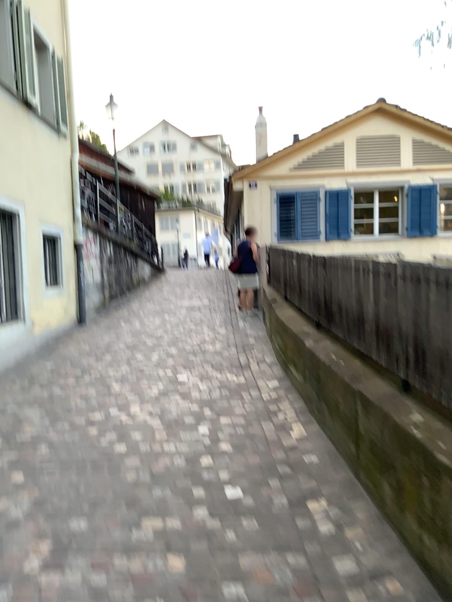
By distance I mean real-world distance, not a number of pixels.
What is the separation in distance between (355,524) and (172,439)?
1.46 metres

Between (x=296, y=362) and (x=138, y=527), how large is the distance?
2.26 meters

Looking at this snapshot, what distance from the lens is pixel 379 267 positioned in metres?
2.74

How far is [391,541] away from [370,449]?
444 millimetres

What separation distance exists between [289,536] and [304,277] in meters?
2.55

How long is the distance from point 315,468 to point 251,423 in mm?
829

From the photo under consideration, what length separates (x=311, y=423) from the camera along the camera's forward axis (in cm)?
375

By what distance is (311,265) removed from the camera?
13.9 feet

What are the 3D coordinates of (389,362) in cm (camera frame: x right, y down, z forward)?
(86, 32, 265)

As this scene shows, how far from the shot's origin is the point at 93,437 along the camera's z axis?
138 inches

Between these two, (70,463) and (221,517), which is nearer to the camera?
(221,517)

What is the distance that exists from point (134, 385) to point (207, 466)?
1.78 metres

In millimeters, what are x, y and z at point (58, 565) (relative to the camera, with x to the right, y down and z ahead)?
(-730, 1152, 2194)

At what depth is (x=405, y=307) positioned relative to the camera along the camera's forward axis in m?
2.43

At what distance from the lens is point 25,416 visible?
12.8 ft

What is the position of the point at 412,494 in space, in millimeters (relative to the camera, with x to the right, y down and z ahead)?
(776, 804, 2090)

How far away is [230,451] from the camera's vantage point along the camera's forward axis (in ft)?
11.0

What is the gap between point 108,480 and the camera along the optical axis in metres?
2.94

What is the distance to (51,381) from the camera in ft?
16.3
